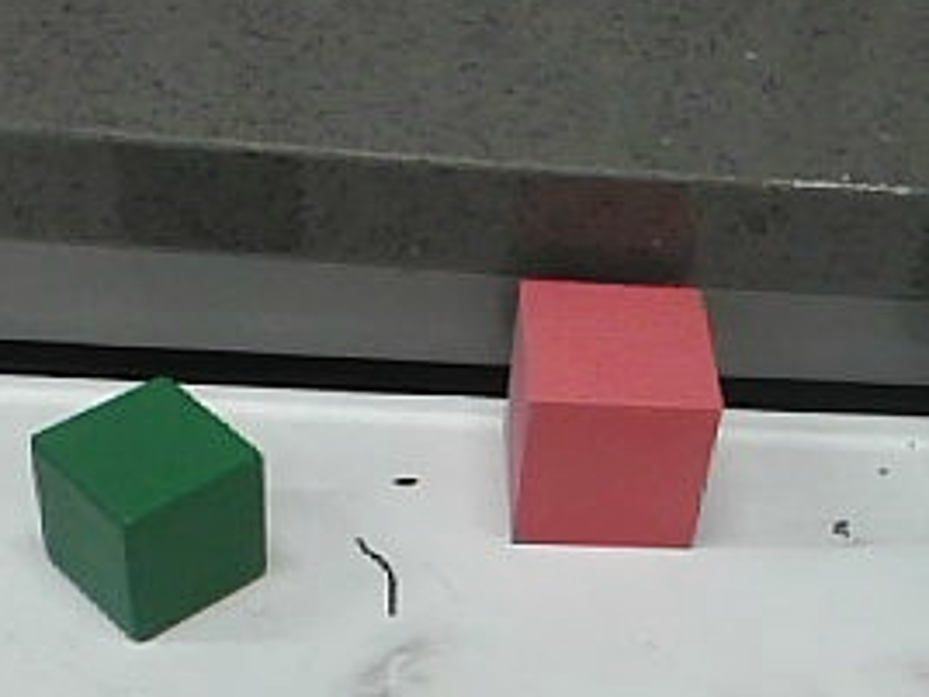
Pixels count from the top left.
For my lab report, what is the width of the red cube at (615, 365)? Around 2.5 in across.
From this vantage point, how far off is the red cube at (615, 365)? Around 20.3 in.
